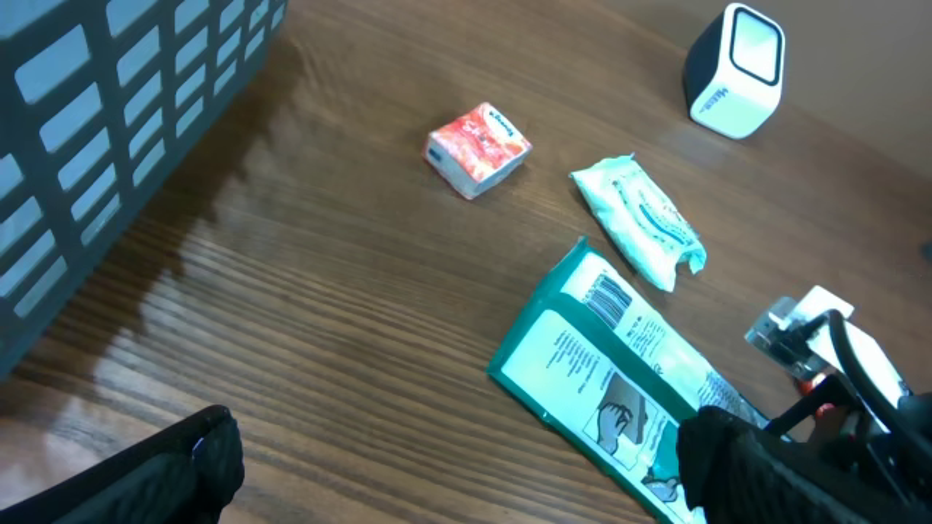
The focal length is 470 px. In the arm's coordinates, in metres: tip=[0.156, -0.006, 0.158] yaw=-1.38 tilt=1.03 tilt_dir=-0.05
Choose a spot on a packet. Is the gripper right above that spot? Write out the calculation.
Packet: at (651, 233)
Spot straight below the gripper: (337, 493)
Offset right in the picture ≈ 0.221 m
Offset up in the picture ≈ 0.198 m
Picture right, in the arm's axes = (cos(yaw), sin(yaw)) = (cos(-1.38), sin(-1.38)) = (0.190, -0.982)
Picture up, in the arm's axes = (-sin(yaw), cos(yaw)) = (0.982, 0.190)
Move = offset right · picture right + offset up · picture up = 0.221 · (0.190, -0.982) + 0.198 · (0.982, 0.190) = (0.236, -0.179) m
Target = tip + move = (0.156, -0.006) + (0.236, -0.179) = (0.392, -0.185) m
Distance to move = √(0.236² + (-0.179)²) = 0.296 m
Lined up (within 0.02 m)? 0.296 ≥ 0.02, so no
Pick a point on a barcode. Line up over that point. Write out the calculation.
Barcode: at (606, 297)
Spot straight below the gripper: (337, 493)
Offset right in the picture ≈ 0.156 m
Offset up in the picture ≈ 0.123 m
Picture right, in the arm's axes = (cos(yaw), sin(yaw)) = (cos(-1.38), sin(-1.38)) = (0.190, -0.982)
Picture up, in the arm's axes = (-sin(yaw), cos(yaw)) = (0.982, 0.190)
Move = offset right · picture right + offset up · picture up = 0.156 · (0.190, -0.982) + 0.123 · (0.982, 0.190) = (0.150, -0.130) m
Target = tip + move = (0.156, -0.006) + (0.150, -0.130) = (0.306, -0.136) m
Distance to move = √(0.150² + (-0.130)²) = 0.198 m
Lined up to begin with (within 0.02 m)? 0.198 ≥ 0.02, so no
